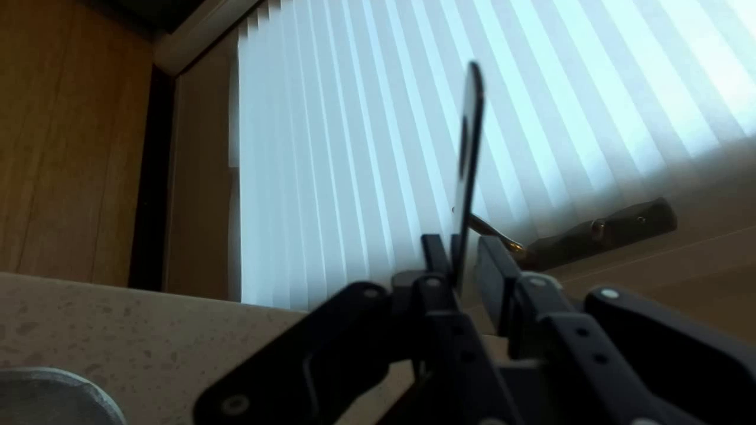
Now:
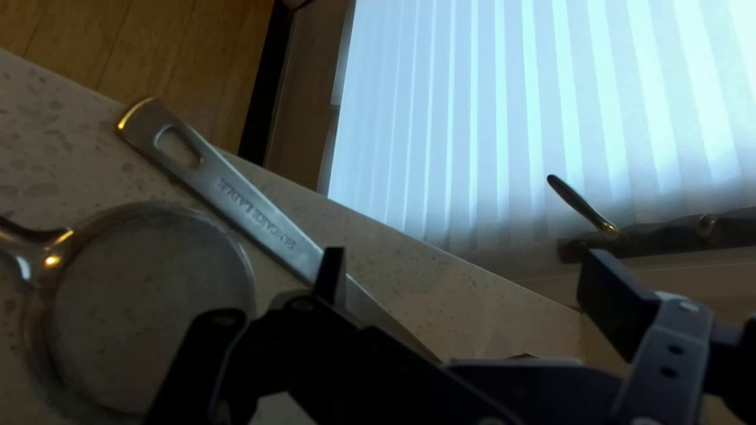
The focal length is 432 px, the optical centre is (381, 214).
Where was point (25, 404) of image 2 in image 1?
out of view
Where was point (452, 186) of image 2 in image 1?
[365, 232]
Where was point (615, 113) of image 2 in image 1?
[499, 140]
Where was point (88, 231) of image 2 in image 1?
out of view
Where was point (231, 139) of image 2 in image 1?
[124, 219]
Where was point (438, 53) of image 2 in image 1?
[328, 104]
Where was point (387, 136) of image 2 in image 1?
[292, 191]
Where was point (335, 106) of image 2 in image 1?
[234, 169]
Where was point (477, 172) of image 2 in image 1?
[387, 214]
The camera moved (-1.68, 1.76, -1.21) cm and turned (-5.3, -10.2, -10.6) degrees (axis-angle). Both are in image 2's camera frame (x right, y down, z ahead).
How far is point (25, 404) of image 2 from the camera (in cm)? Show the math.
In image 1: out of view, so can't triangulate
Depth ≈ 12.3 cm
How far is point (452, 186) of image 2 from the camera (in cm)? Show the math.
In image 1: (365, 232)
Lens distortion: small
Without the rotation = (365, 232) rotated by (5.3, 10.2, 10.6) degrees = (443, 196)
Parallax in y = 196 - 186 = 10 px
Pixels from centre = 196 - 214 = -18 px
Depth = (focal length · move down - pixels from centre · move ahead) / parallax = (432 · 1.76 - (-18) · (-1.21)) / 10 = (760.32 - 21.78) / 10 = 738.54 / 10 = 73.9 cm
